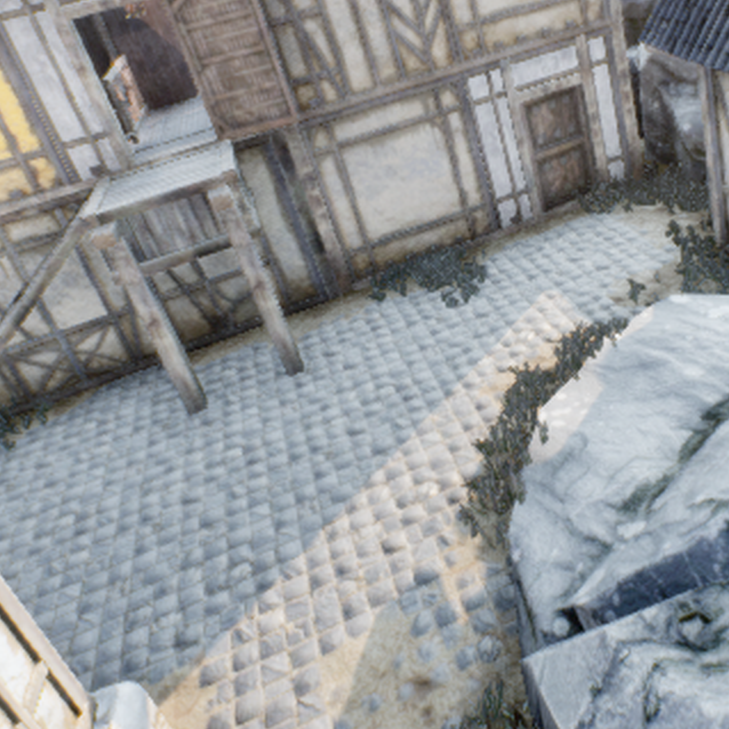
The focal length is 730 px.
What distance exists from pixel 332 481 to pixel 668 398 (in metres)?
3.82

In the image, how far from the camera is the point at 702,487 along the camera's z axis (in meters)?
5.23

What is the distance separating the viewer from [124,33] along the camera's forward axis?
1462cm

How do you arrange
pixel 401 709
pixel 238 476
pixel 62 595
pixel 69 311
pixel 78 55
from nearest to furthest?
1. pixel 401 709
2. pixel 62 595
3. pixel 238 476
4. pixel 78 55
5. pixel 69 311

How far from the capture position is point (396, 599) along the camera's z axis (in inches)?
279

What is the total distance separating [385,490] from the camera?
829 centimetres

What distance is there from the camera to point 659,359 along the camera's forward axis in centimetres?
777

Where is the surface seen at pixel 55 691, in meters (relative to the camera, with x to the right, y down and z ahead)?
(-1.94, 2.06, 5.67)

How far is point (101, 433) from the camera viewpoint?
1121 centimetres

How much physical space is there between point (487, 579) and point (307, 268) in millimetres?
6592

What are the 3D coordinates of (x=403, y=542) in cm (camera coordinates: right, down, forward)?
(45, 168, 760)

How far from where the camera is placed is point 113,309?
1187cm

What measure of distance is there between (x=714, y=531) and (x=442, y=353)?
5663 millimetres

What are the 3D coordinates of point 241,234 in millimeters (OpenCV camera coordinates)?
(-1530, -1743, 9674)

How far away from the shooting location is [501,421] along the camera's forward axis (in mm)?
8191

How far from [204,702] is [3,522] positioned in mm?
4495

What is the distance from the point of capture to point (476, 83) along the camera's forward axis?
1106 centimetres

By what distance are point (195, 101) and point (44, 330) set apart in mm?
5850

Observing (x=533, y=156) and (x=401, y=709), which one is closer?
(x=401, y=709)

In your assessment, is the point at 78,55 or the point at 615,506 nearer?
the point at 615,506

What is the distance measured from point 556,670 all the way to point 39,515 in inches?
280

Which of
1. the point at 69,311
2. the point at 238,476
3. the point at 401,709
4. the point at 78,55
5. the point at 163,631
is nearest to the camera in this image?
the point at 401,709
